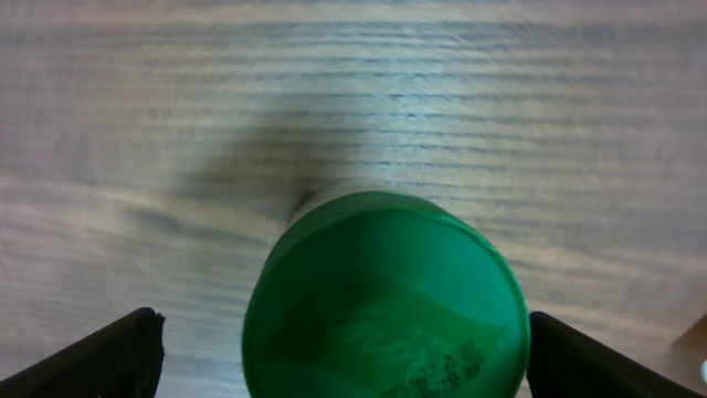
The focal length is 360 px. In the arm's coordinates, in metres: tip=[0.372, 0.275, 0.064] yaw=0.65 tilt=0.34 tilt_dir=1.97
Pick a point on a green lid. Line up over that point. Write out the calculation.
Green lid: at (387, 316)
Where the gripper would land: (349, 329)
Gap right in the picture ~ 0.005 m
Gap up in the picture ~ 0.015 m
Picture right, in the arm's axes = (cos(yaw), sin(yaw)) = (cos(0.65), sin(0.65)) = (0.796, 0.605)
Picture up, in the arm's axes = (-sin(yaw), cos(yaw)) = (-0.605, 0.796)
Move = gap right * picture right + gap up * picture up = 0.005 * (0.796, 0.605) + 0.015 * (-0.605, 0.796) = (-0.005, 0.015) m
Goal = tip + move = (0.372, 0.275) + (-0.005, 0.015) = (0.367, 0.290) m
Length of the move = sqrt((-0.005)**2 + 0.015**2) = 0.016 m
Lined up before the move (within 0.02 m)? 0.016 < 0.02, so yes
